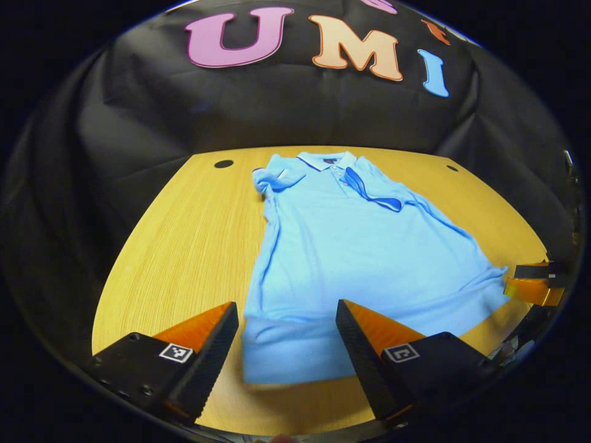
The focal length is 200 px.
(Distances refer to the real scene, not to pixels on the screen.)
What distance is there between point (256, 283) and point (204, 176)? Reply in plain English.
Roughly 34.2 centimeters.
What is the depth value of point (204, 176)? Reply in plain English.
Estimated at 42.4 centimeters.
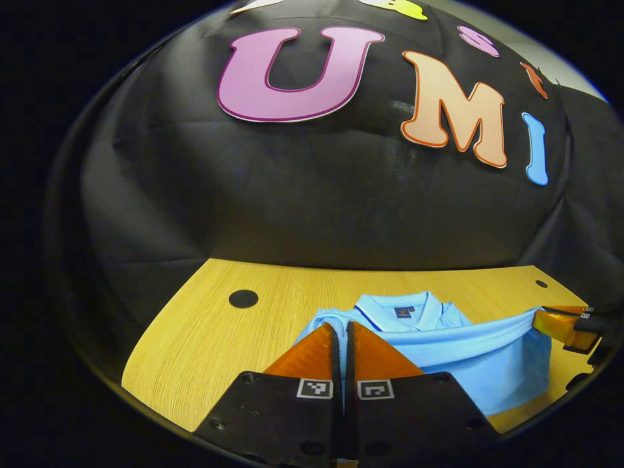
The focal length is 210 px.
What distance is there between point (260, 329) and point (446, 291)? Reply in plain English.
Roughly 34.6 centimeters.
What is the depth value of point (266, 173)? Reply in plain English.
Estimated at 34.8 centimeters.
